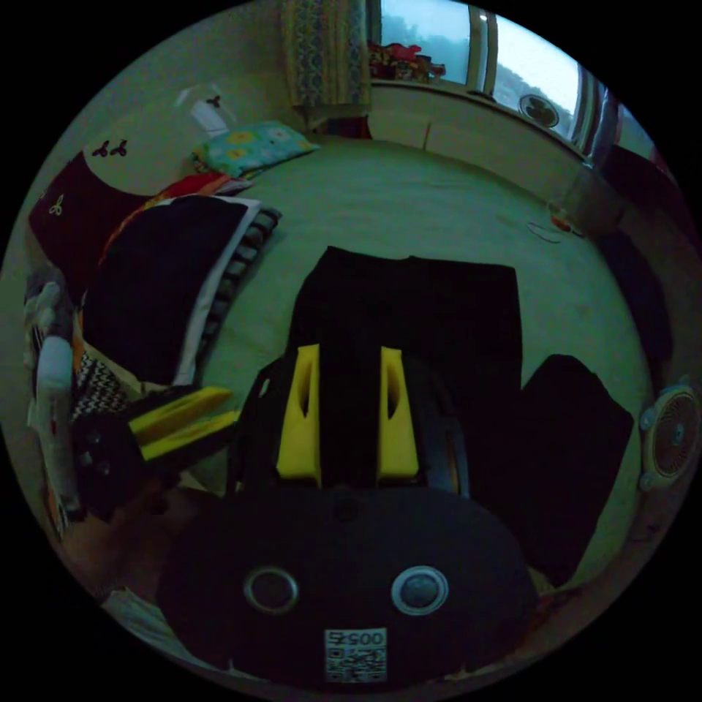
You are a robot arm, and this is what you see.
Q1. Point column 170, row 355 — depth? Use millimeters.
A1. 271 millimeters

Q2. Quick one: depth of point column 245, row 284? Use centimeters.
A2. 40.4 centimeters

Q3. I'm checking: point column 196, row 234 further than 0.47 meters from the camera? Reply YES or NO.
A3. NO

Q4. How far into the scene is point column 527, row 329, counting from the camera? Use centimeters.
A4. 34.5 centimeters

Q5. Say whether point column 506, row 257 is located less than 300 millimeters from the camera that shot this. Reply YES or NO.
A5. NO

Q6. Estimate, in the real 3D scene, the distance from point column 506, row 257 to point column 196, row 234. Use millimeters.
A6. 744 millimeters

